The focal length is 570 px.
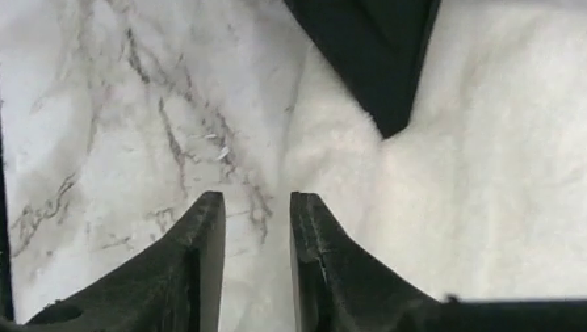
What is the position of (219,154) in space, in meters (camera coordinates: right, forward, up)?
(-0.032, 0.248, 0.005)

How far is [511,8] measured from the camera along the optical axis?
243 millimetres

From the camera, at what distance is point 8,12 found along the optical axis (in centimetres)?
27.4

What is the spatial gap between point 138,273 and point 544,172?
19.1 centimetres

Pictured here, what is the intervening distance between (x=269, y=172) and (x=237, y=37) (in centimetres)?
6.7

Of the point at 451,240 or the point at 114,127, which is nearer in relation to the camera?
the point at 451,240

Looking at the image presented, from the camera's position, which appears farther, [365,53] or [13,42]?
[13,42]

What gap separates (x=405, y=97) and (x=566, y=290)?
9.6 centimetres

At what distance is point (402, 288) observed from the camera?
0.283ft

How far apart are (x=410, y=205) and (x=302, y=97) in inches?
2.48

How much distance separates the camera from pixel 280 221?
23.9 centimetres

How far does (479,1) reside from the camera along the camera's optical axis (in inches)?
9.83

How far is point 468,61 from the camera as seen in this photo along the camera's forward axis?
24.4 centimetres

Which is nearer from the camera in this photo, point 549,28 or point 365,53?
point 365,53

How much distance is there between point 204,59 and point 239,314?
114 millimetres

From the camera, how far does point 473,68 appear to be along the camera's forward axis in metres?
0.24

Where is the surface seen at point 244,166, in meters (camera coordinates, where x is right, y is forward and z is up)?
(-0.021, 0.246, 0.000)

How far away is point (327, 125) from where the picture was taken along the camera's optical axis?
0.770 feet

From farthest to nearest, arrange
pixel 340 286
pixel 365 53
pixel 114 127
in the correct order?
1. pixel 114 127
2. pixel 365 53
3. pixel 340 286

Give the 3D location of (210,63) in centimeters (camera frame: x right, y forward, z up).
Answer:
(-3.8, 25.9, 4.7)

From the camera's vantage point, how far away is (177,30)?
0.27m

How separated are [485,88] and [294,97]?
0.08 meters

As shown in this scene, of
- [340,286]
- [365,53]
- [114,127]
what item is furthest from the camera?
[114,127]
